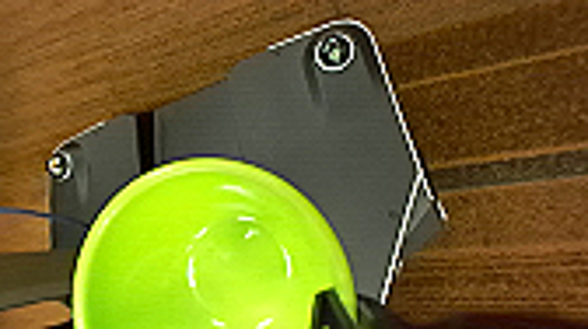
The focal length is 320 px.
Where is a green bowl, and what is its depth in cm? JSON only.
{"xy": [215, 250], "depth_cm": 16.7}
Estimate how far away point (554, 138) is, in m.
0.58
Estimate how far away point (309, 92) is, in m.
0.44
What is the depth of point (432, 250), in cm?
62.2
